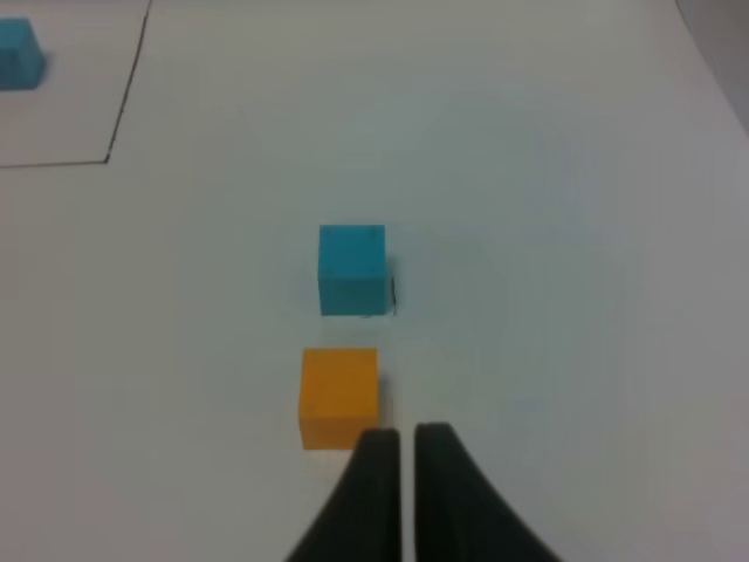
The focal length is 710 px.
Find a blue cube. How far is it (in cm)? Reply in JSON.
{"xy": [352, 269], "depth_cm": 41.6}
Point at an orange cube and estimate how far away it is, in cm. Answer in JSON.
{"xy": [339, 377], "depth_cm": 37.2}
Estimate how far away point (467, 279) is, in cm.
46.3
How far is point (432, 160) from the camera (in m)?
0.533
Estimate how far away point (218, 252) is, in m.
0.473
